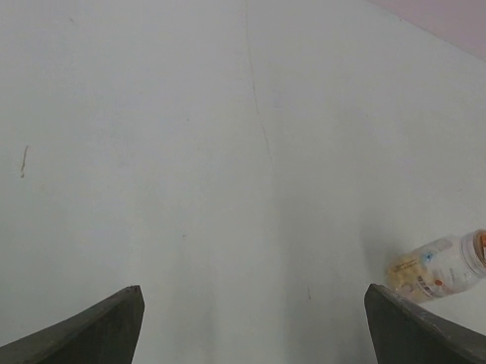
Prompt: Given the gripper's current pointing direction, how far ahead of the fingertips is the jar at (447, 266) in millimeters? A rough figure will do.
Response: 110 mm

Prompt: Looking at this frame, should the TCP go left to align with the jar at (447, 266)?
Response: no

